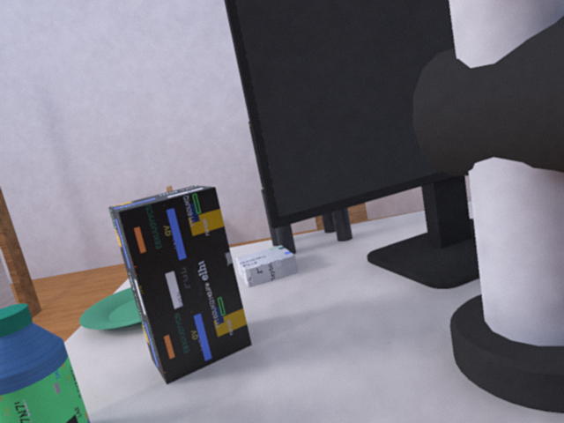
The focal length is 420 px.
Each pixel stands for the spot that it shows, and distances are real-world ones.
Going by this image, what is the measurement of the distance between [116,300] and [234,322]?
11.38 inches

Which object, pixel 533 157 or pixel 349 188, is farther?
pixel 349 188

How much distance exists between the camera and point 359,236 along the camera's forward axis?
747 mm

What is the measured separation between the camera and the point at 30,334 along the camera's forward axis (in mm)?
313

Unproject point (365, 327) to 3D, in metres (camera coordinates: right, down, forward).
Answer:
(0.086, 0.119, 0.432)

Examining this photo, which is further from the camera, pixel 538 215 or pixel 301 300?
pixel 301 300

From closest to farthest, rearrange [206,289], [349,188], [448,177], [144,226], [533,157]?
1. [533,157]
2. [144,226]
3. [206,289]
4. [349,188]
5. [448,177]

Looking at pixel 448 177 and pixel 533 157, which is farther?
pixel 448 177

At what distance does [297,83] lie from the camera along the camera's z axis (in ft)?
1.518

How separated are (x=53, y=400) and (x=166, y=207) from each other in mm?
174

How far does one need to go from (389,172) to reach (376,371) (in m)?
0.253

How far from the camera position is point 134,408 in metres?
0.373

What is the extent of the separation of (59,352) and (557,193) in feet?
1.209

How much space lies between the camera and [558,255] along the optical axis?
0.273 meters

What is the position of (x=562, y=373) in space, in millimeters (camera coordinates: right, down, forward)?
(177, 102, 265)

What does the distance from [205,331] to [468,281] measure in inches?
11.79

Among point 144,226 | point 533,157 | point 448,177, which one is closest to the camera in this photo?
point 533,157

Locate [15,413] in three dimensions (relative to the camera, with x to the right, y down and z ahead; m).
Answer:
(-0.189, 0.144, 0.298)

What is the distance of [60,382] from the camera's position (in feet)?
1.039

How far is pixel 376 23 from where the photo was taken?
491mm

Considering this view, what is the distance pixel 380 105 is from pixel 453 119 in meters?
0.233

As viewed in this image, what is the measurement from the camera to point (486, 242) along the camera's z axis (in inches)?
11.88

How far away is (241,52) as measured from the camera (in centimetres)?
43.7
